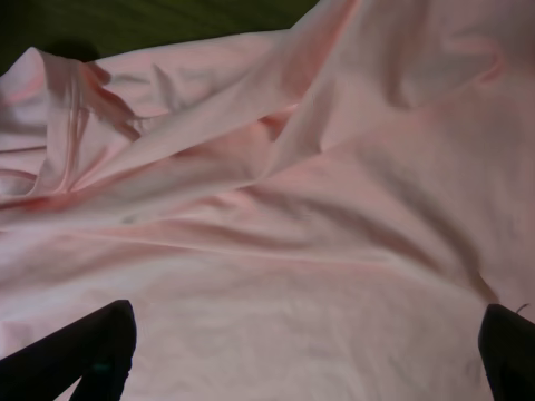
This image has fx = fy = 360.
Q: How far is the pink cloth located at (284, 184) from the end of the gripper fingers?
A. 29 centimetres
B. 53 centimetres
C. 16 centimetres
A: C. 16 centimetres
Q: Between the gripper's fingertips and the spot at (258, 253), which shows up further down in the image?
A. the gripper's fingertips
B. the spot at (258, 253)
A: A. the gripper's fingertips
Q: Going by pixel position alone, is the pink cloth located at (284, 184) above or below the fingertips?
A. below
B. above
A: B. above
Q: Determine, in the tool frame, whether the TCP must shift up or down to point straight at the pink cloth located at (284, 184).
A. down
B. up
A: A. down
